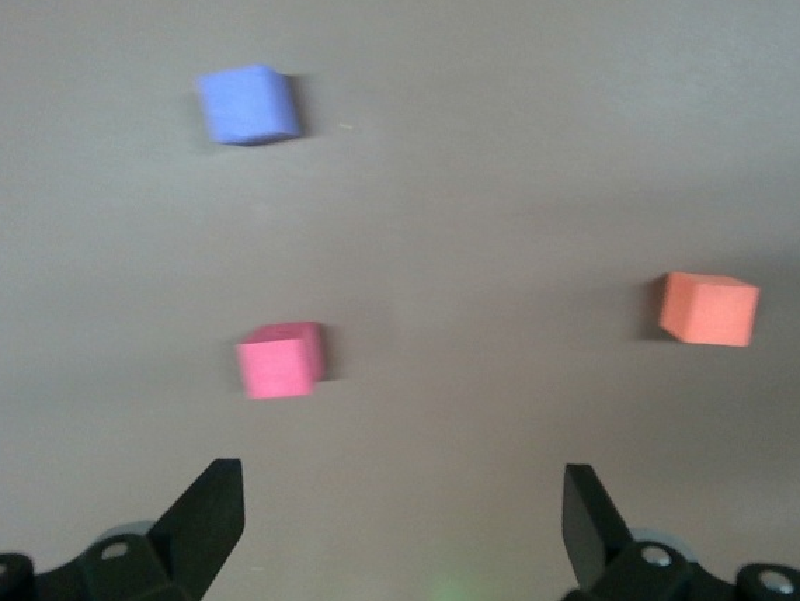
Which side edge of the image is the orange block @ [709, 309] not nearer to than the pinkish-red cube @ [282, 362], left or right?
Left
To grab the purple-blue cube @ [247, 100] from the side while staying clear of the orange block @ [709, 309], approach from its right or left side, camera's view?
Left
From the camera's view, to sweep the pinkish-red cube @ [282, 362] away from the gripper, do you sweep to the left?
Yes
